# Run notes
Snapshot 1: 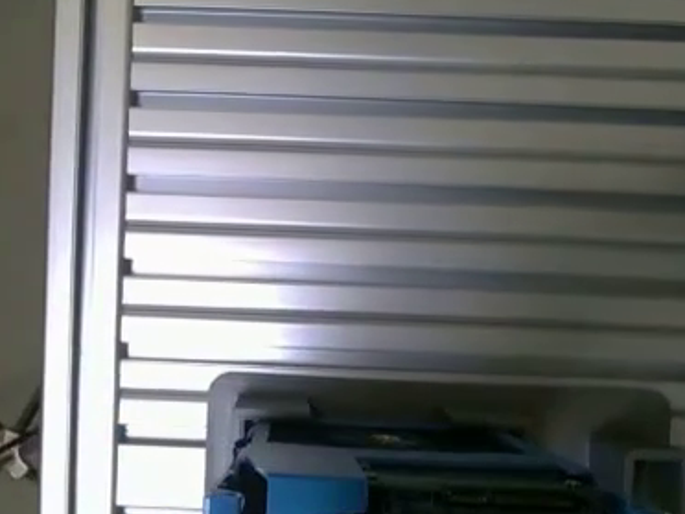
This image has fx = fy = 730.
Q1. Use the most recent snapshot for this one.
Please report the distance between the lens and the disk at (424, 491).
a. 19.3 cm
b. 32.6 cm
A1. a.

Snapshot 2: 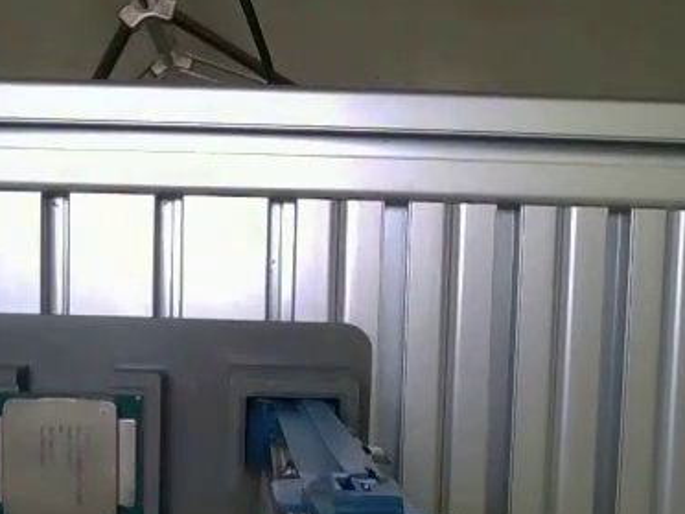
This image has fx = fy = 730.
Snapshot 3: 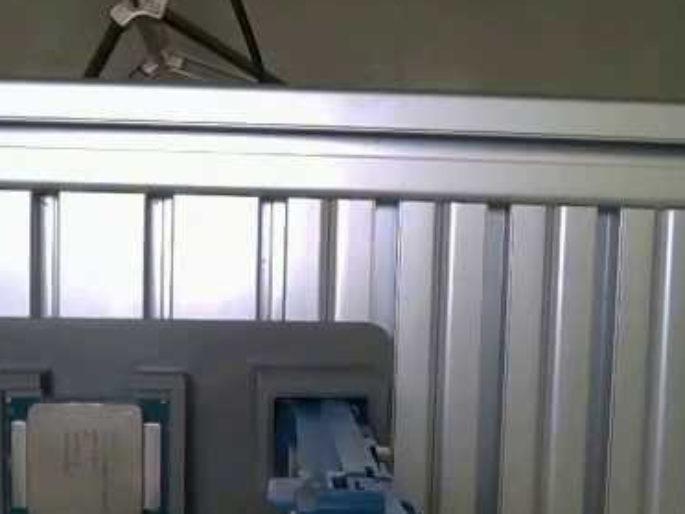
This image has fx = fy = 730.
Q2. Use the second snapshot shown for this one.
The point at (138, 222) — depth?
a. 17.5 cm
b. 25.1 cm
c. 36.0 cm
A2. b.

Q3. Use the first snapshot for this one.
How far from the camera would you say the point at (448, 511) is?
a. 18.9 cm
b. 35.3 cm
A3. a.

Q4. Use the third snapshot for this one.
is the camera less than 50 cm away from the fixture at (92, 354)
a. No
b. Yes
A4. b.

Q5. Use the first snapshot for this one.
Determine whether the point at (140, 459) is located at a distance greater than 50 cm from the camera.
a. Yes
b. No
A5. b.

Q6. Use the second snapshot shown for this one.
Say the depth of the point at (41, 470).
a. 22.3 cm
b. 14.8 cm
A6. a.

